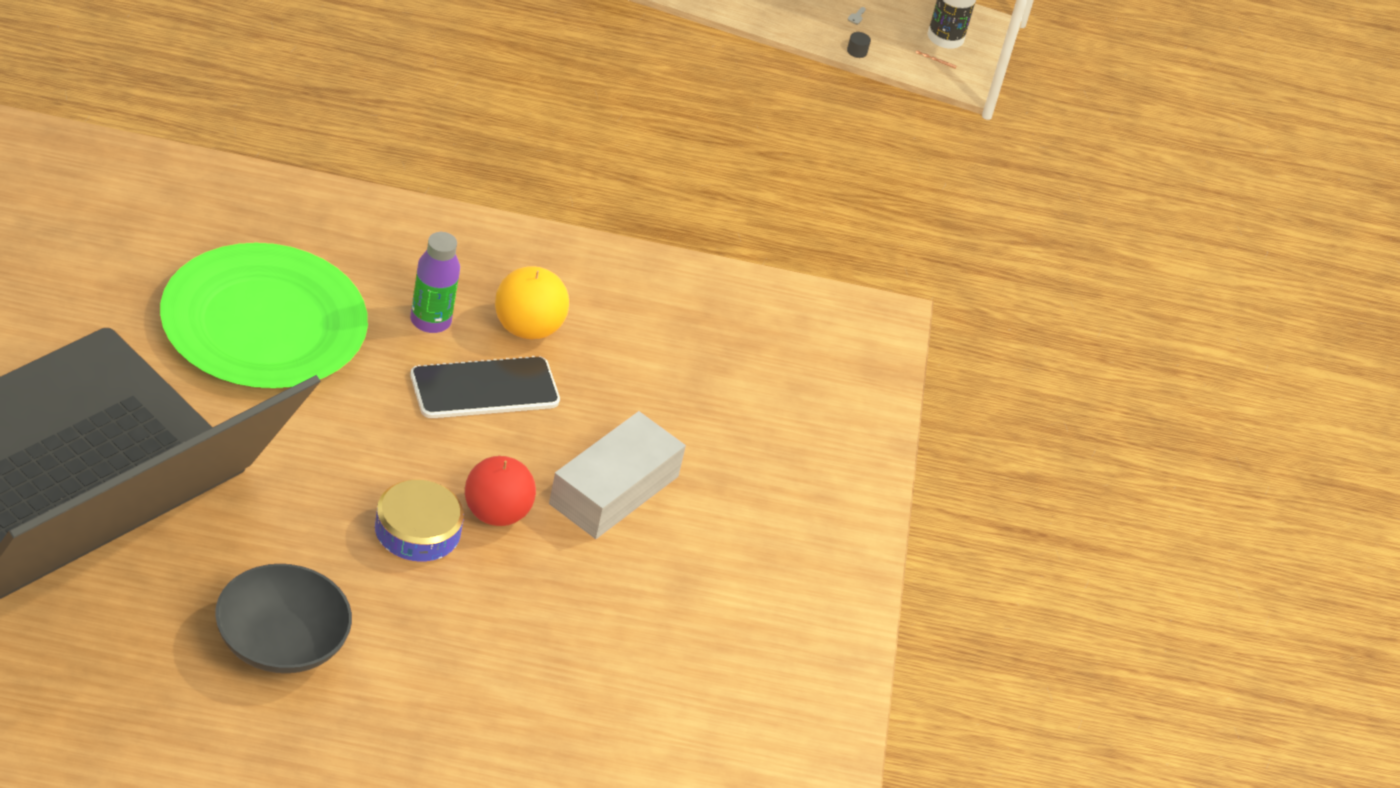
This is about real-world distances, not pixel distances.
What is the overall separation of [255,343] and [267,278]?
0.097 meters

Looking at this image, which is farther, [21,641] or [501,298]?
[501,298]

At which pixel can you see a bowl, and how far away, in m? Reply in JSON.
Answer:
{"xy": [283, 617], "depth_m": 3.096}

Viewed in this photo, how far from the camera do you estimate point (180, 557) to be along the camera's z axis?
3132 mm

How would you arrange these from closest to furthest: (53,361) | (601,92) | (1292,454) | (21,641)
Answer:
1. (21,641)
2. (53,361)
3. (1292,454)
4. (601,92)

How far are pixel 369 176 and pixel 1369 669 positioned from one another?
151.2cm

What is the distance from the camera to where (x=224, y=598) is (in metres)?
3.066

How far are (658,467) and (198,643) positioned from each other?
502 mm

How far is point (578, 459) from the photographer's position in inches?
127.86

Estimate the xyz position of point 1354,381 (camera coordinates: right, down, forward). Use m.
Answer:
(0.919, -0.018, 4.554)

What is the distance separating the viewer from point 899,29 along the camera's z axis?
4.921 m

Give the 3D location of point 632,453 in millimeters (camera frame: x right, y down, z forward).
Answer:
(-68, 60, 3266)

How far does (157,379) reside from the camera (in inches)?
128.95

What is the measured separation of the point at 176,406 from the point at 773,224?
1489mm

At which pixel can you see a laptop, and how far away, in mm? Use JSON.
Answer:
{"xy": [100, 435], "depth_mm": 3208}

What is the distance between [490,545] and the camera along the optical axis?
3.210 meters

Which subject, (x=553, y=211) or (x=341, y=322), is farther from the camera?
(x=553, y=211)

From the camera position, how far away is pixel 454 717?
305.2cm

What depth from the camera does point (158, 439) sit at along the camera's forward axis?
321.7 cm
